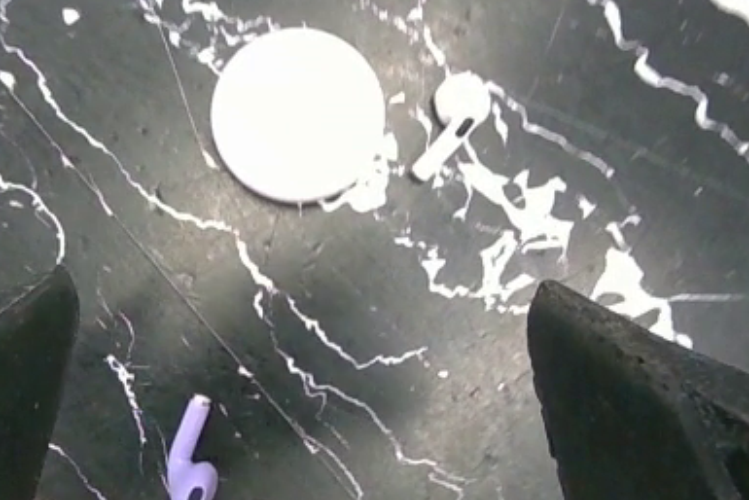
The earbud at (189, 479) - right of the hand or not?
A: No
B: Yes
A
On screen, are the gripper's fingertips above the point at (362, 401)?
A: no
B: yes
B
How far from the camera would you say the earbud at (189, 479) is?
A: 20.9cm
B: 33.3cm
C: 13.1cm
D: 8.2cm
A
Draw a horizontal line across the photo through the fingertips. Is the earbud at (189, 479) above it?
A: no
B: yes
A
